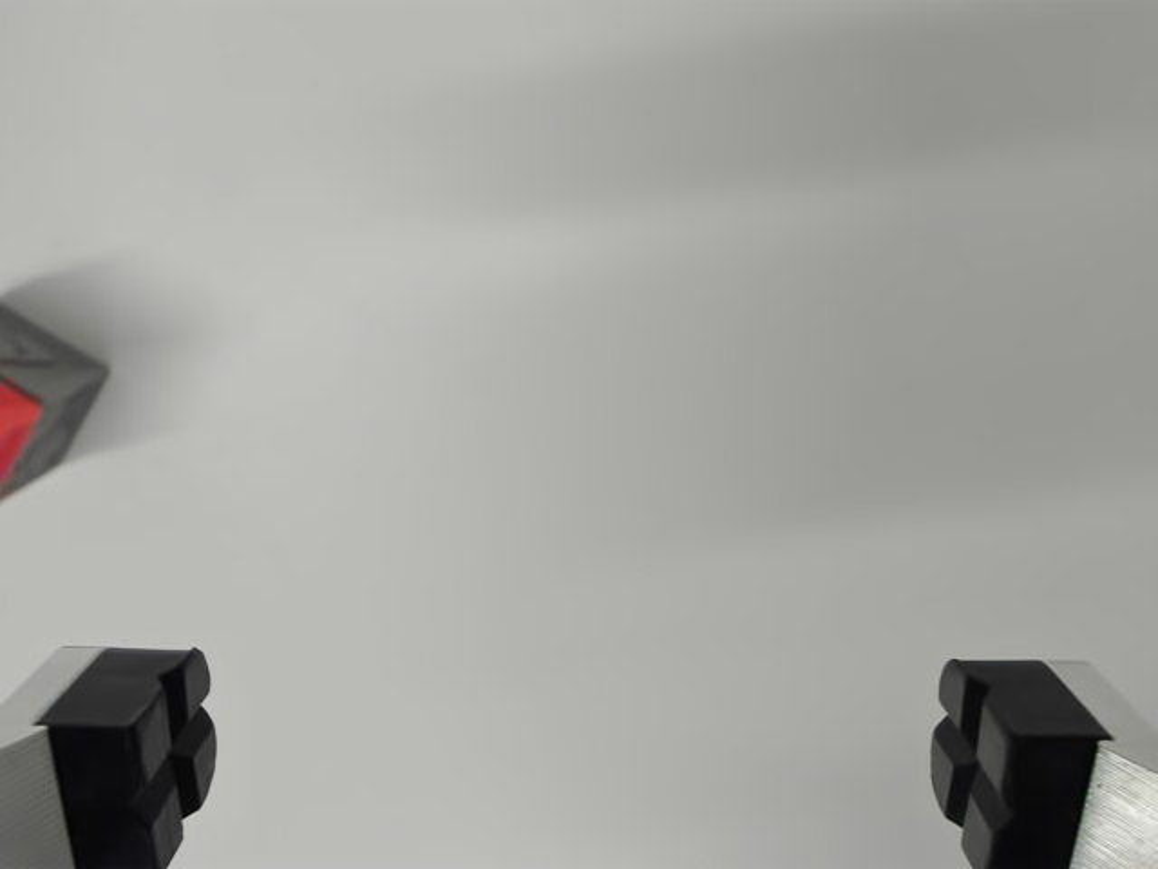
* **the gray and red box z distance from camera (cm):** 35.9
